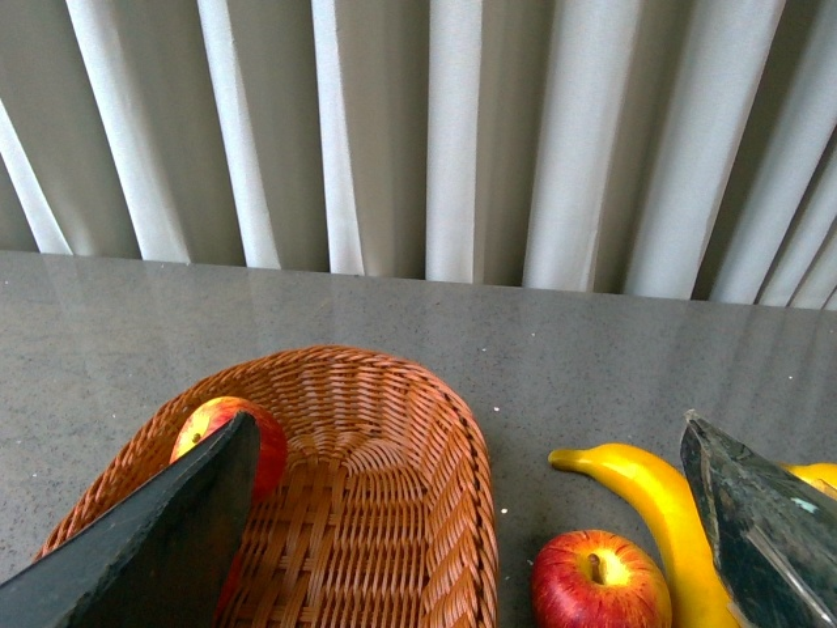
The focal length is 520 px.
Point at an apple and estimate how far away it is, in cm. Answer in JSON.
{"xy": [594, 578], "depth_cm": 28.3}
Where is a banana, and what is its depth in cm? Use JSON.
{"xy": [629, 470], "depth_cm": 37.9}
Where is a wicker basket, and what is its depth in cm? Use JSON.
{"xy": [373, 535], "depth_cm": 34.2}
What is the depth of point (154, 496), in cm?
7.4
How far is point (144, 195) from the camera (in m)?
0.672
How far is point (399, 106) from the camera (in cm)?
59.7
